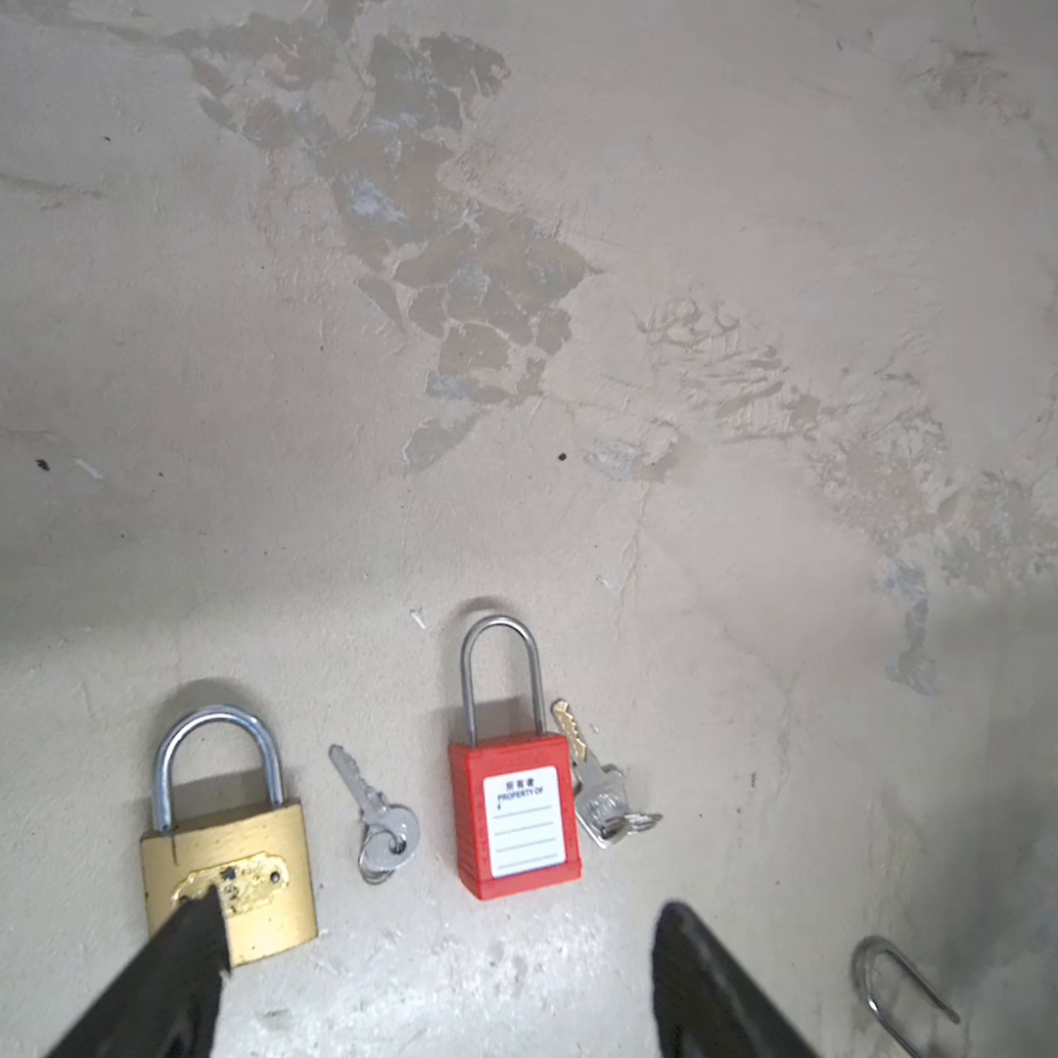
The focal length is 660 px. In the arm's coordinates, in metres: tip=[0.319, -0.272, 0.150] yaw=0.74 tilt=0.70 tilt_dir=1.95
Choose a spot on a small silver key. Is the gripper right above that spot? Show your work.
Small silver key: pixel (393, 829)
Going straight down, the gripper lands at: (316, 805)
Gap right in the picture ≈ 0.026 m
Gap up in the picture ≈ -0.009 m
Picture right, in the arm's axes = (cos(yaw), sin(yaw)) = (cos(0.74), sin(0.74)) = (0.738, 0.674)
Picture up, in the arm's axes = (-sin(yaw), cos(yaw)) = (-0.674, 0.738)
Move = gap right · picture right + gap up · picture up = 0.026 · (0.738, 0.674) + (-0.009) · (-0.674, 0.738) = (0.025, 0.011) m
New position = tip + move = (0.319, -0.272) + (0.025, 0.011) = (0.344, -0.261) m
Distance to move = √(0.025² + 0.011²) = 0.027 m
Lined up (within 0.02 m)? 0.027 ≥ 0.02, so no
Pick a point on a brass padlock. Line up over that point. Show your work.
Brass padlock: pixel (244, 858)
Going straight down, the gripper lands at: (316, 805)
Gap right in the picture ≈ -0.024 m
Gap up in the picture ≈ -0.011 m
Picture right, in the arm's axes = (cos(yaw), sin(yaw)) = (cos(0.74), sin(0.74)) = (0.738, 0.674)
Picture up, in the arm's axes = (-sin(yaw), cos(yaw)) = (-0.674, 0.738)
Move = gap right · picture right + gap up · picture up = -0.024 · (0.738, 0.674) + (-0.011) · (-0.674, 0.738) = (-0.010, -0.024) m
New position = tip + move = (0.319, -0.272) + (-0.010, -0.024) = (0.309, -0.296) m
Distance to move = √((-0.010)² + (-0.024)²) = 0.026 m
Lined up already (within 0.02 m)? 0.026 ≥ 0.02, so no
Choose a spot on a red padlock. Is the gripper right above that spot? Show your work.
Red padlock: pixel (511, 776)
Going straight down, the gripper lands at: (316, 805)
Gap right in the picture ≈ 0.063 m
Gap up in the picture ≈ 0.008 m
Picture right, in the arm's axes = (cos(yaw), sin(yaw)) = (cos(0.74), sin(0.74)) = (0.738, 0.674)
Picture up, in the arm's axes = (-sin(yaw), cos(yaw)) = (-0.674, 0.738)
Move = gap right · picture right + gap up · picture up = 0.063 · (0.738, 0.674) + 0.008 · (-0.674, 0.738) = (0.041, 0.048) m
New position = tip + move = (0.319, -0.272) + (0.041, 0.048) = (0.360, -0.224) m
Distance to move = √(0.041² + 0.048²) = 0.063 m
Lined up (within 0.02 m)? 0.063 ≥ 0.02, so no
